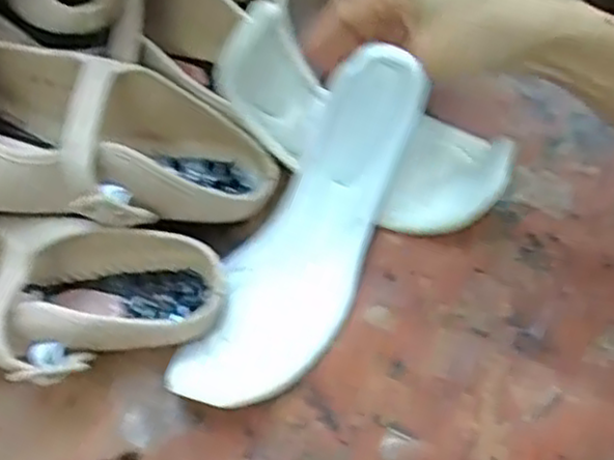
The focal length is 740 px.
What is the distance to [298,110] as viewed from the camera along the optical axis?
450 mm

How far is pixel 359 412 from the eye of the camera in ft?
1.38

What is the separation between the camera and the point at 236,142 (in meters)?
0.46

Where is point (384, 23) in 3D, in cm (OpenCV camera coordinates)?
(4.4, -11.6, 44.0)

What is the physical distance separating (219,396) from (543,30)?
0.25 m

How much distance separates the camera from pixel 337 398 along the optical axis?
0.42m

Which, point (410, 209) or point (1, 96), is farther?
point (410, 209)

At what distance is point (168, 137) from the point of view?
0.45m

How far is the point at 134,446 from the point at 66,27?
0.23 meters

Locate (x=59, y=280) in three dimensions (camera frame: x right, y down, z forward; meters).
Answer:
(-0.145, 0.030, 0.432)

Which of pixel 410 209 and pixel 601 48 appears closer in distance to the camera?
pixel 601 48

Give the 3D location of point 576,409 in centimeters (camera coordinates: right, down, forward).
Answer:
(15.5, 10.4, 42.4)

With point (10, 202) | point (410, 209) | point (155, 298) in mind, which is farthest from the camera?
point (410, 209)

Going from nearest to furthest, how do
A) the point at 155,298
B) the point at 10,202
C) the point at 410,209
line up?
the point at 10,202
the point at 155,298
the point at 410,209

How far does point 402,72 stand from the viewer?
41.1 centimetres

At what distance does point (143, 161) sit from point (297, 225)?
10.1cm

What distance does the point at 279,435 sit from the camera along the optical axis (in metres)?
0.41

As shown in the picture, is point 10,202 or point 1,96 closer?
point 10,202

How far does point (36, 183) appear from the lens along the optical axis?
384 millimetres

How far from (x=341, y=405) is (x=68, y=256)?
180mm

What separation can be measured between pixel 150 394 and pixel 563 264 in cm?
26.2

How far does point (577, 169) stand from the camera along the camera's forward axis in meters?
0.49

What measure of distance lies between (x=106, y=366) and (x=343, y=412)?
0.14 metres
